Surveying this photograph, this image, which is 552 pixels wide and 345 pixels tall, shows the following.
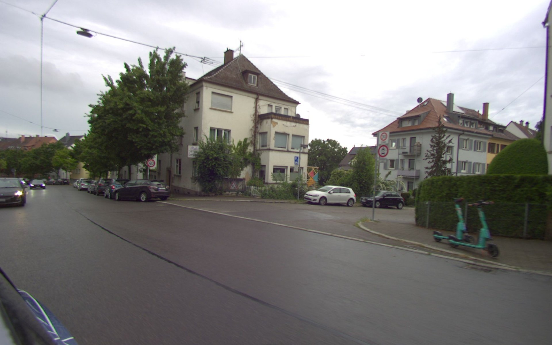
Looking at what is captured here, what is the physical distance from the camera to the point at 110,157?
36.6 metres

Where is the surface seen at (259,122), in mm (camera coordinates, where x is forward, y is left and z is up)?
(26747, 1157, 4409)

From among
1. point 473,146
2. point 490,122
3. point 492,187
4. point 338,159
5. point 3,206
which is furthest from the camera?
point 338,159

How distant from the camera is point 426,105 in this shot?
4109cm

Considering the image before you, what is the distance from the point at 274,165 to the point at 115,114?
1425 centimetres

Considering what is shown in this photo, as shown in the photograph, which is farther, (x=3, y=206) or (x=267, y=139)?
(x=267, y=139)

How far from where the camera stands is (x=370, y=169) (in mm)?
26565

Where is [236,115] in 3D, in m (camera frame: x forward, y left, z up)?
(25.64, 3.16, 4.90)

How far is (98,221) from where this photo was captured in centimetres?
962

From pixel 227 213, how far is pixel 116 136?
13912 millimetres

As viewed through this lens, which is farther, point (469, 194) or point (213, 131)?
point (213, 131)

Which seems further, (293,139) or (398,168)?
(398,168)

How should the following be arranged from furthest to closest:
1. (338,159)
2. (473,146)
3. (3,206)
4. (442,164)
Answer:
(338,159) → (473,146) → (442,164) → (3,206)

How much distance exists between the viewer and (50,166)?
70976 mm

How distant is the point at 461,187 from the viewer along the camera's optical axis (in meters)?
10.1

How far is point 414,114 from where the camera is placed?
132 ft

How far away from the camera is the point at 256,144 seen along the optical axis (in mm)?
27005

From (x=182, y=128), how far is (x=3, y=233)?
66.8 feet

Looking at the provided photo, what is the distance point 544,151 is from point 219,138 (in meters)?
20.5

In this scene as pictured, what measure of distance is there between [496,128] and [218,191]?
1670 inches

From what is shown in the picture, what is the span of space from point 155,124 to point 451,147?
3502 cm

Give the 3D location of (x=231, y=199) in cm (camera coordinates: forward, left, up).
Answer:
(2092, 292, -201)

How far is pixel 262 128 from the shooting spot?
2643cm
